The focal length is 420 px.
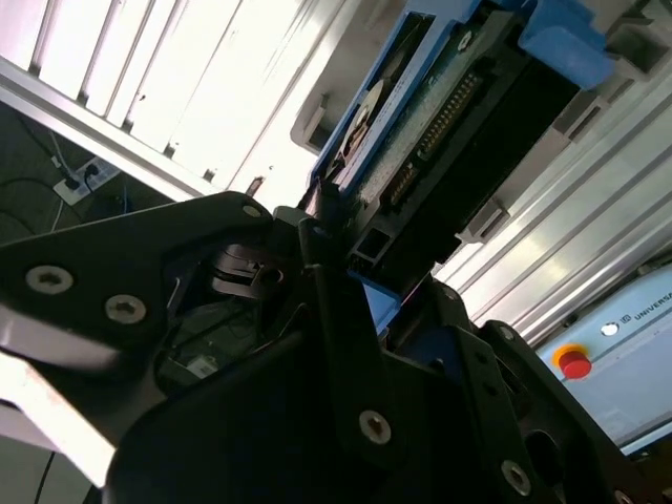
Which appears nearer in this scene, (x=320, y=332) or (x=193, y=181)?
(x=320, y=332)

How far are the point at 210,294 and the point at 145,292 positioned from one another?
0.029m

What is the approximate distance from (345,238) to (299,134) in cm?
25.5

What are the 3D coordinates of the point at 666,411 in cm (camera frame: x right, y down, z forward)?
(39.5, 19.2, 49.0)

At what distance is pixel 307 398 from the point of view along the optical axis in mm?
72

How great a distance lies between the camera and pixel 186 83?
345 mm

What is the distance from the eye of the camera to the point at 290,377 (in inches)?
2.91

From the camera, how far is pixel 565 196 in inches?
15.33

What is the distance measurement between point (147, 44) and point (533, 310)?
0.456 metres

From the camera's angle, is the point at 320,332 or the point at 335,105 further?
the point at 335,105

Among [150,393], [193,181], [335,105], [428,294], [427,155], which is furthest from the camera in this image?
[193,181]

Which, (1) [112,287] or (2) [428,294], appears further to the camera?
(2) [428,294]

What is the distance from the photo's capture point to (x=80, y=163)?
1249mm

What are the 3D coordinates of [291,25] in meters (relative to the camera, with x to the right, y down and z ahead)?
(-0.033, -0.174, 0.321)

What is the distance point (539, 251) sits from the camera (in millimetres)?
421

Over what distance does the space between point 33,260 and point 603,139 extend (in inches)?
16.50

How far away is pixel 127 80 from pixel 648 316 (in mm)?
537

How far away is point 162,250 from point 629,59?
1.144 ft

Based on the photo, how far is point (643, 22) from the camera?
0.936 feet

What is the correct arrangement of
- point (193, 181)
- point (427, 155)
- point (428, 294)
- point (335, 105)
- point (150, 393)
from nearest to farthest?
point (150, 393) → point (427, 155) → point (428, 294) → point (335, 105) → point (193, 181)

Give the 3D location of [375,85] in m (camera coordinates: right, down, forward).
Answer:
(0.017, -0.067, 0.169)

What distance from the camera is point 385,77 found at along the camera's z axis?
160 millimetres

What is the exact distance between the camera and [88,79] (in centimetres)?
34.6
